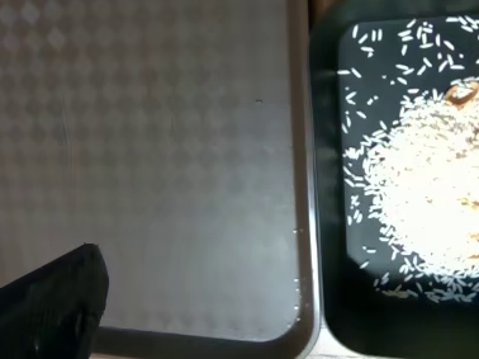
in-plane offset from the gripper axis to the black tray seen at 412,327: 7 centimeters right, then 14 centimeters down
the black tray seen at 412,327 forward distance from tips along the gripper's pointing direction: 10 centimeters
